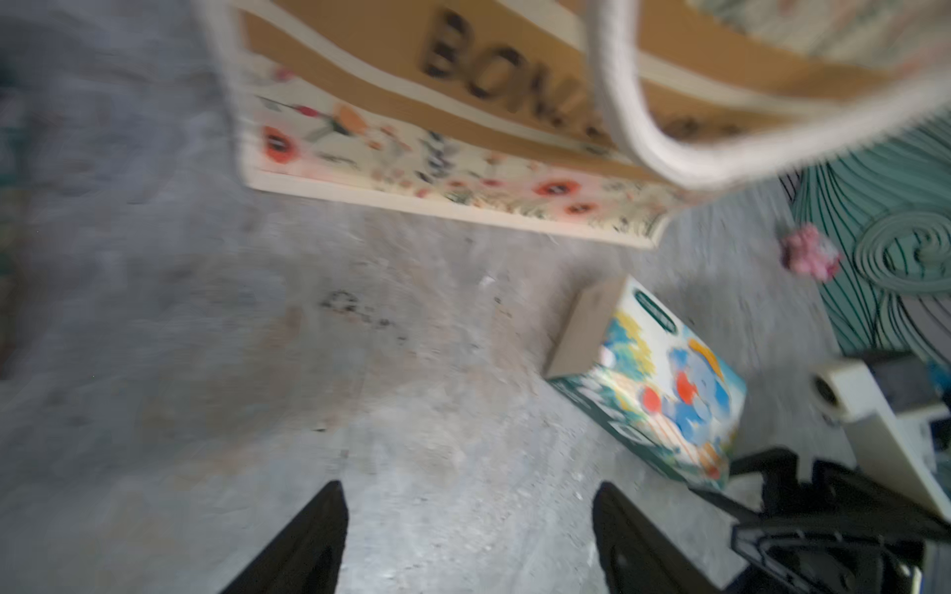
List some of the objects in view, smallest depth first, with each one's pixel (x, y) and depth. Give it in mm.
1. colorful cardboard box: [625, 360], 232 mm
2. pink plush toy: [808, 252], 439 mm

